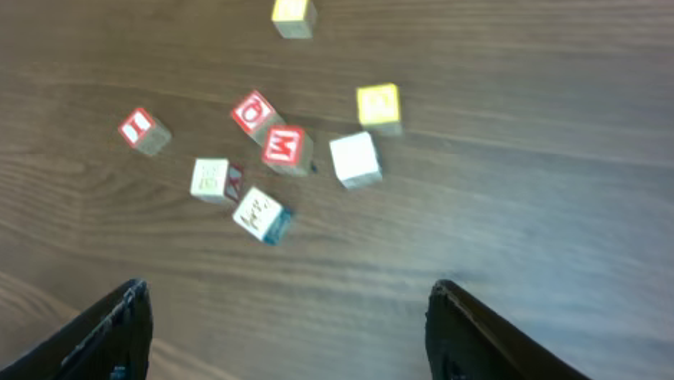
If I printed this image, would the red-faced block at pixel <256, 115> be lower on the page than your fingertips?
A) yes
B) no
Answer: B
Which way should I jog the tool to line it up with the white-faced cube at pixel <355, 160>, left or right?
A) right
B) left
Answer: A
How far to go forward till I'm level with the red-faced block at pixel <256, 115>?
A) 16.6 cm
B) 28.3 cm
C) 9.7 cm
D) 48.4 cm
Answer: B
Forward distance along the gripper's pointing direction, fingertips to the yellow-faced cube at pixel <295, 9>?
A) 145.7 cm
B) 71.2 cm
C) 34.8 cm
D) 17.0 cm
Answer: C
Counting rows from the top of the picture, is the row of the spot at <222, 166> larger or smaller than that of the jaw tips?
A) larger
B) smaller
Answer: B
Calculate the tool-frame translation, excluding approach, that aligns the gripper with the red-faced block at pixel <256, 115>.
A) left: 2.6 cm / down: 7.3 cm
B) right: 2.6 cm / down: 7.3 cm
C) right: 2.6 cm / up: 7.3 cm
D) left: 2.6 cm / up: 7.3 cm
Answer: A
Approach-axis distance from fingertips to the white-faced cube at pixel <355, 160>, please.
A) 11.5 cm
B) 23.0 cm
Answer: B
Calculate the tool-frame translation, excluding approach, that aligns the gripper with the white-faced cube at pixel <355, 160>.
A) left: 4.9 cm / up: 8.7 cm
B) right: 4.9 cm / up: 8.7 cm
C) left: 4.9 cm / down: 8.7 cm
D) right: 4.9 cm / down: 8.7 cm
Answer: D
